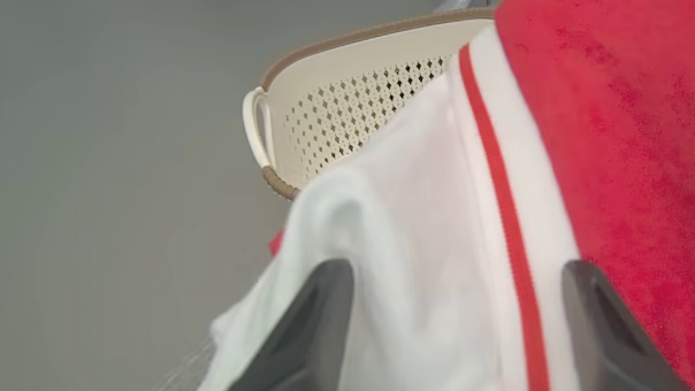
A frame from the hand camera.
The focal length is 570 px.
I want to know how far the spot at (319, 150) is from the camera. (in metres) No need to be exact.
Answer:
Approx. 0.62 metres
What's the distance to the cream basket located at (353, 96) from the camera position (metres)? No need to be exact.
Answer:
Approx. 0.66 metres
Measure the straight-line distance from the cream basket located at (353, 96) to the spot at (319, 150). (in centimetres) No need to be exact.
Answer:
Approx. 8 centimetres
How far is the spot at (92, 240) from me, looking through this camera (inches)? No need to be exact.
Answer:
Approx. 28 inches
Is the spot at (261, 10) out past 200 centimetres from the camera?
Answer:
No
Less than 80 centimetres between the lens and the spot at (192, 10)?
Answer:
No
